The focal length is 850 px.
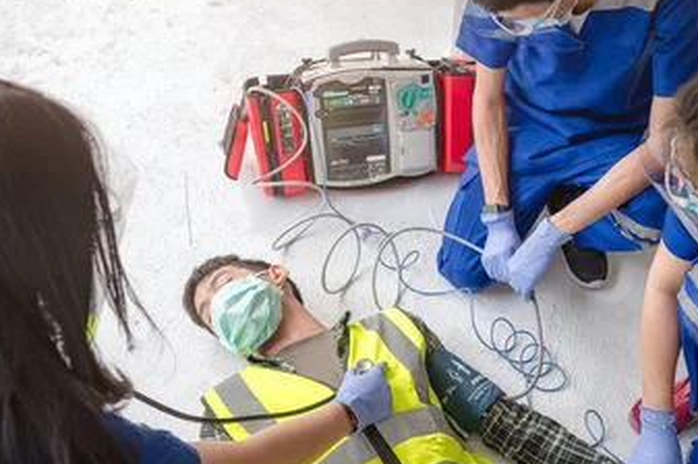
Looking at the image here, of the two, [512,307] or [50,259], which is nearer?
[50,259]

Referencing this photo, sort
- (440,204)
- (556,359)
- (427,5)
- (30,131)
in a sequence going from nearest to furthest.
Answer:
(30,131), (556,359), (440,204), (427,5)

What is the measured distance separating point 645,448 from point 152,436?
931mm

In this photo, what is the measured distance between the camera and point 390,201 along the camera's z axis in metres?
2.19

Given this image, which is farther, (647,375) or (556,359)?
(556,359)

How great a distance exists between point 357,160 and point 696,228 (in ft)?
3.51

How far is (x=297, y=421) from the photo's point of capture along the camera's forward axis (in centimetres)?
127

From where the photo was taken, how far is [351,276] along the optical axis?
2.02 m

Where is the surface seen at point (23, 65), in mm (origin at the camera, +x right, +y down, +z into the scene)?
(-936, -479, 2609)

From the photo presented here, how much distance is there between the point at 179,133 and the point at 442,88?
2.51ft

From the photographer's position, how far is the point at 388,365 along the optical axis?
1540 millimetres

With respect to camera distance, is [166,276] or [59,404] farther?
[166,276]

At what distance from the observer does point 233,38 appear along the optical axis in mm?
2666

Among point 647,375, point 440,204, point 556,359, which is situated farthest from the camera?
point 440,204

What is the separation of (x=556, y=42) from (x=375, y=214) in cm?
68

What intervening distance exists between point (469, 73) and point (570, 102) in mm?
304

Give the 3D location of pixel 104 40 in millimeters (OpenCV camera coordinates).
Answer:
(-730, -574, 2692)

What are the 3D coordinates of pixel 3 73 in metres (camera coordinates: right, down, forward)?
(-0.98, -0.45, 2.58)

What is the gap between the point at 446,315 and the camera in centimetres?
192

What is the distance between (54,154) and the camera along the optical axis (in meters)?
0.82

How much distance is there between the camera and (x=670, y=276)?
1452 mm

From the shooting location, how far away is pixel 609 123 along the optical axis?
1848mm

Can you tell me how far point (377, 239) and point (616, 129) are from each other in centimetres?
63
